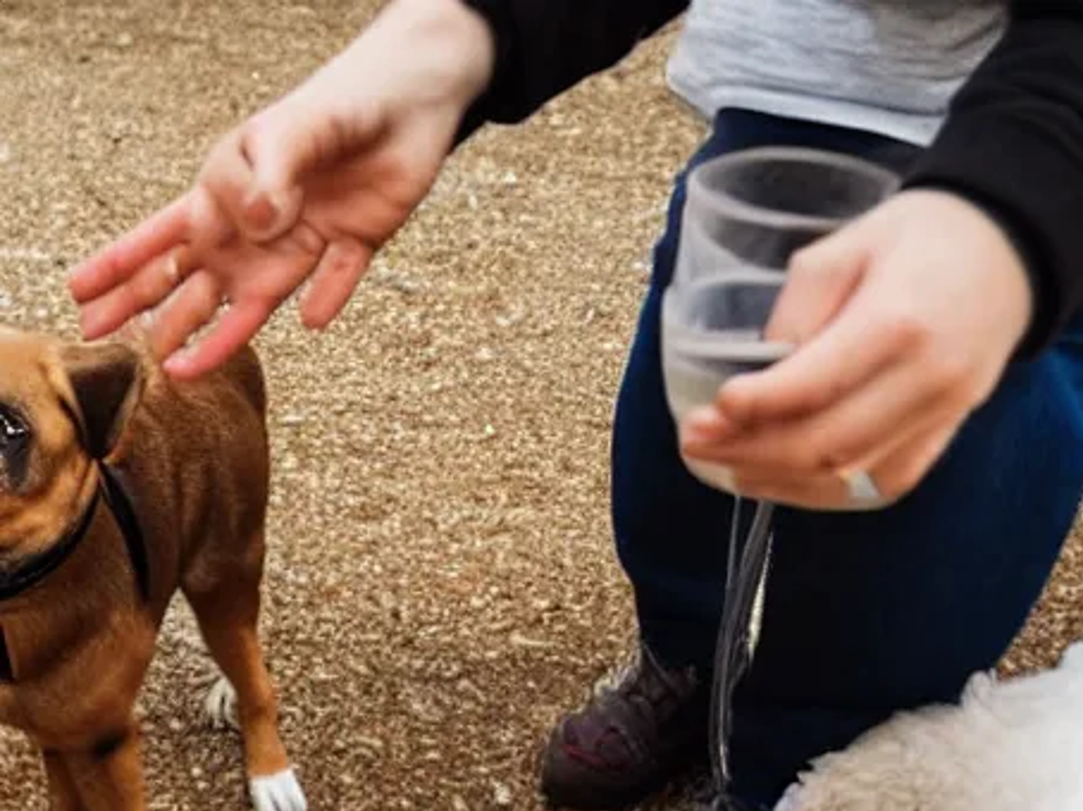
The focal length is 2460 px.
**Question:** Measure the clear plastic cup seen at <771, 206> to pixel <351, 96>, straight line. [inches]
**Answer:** 7.1

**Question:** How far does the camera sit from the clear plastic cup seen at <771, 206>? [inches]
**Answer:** 38.4

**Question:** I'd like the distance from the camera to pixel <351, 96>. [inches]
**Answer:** 39.7

